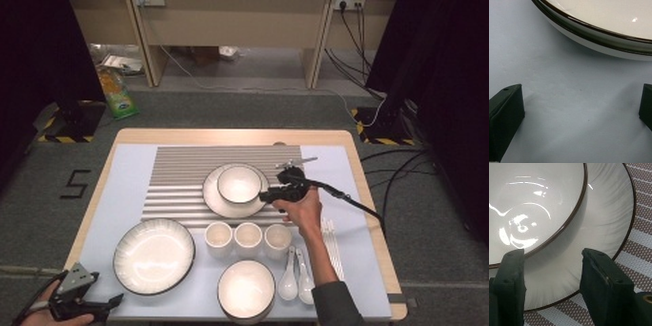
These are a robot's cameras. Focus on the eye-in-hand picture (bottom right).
[request] Work out how far the small bowl at (509, 197) is from the camera's viewpoint. Give it in inches.
[reply] 7.5
[request] Depth of the spot at (581, 299) minus depth of the spot at (591, 257), in inches?
[reply] 2.7
[request] Ranking the spot at (528, 202) and the spot at (634, 188) by distance from the camera, which comes out farther?
[reply] spot at (528, 202)
[request] How far is the plate at (613, 203) from where the picture was taken, in inches?
[reply] 7.1
[request] More than 20 inches between the camera and the spot at (623, 179)? (Y/N)
[reply] N
[request] I need the actual distance from the small bowl at (509, 197) to the plate at (613, 203), not the on-screen one. Give it in inches.
[reply] 3.6
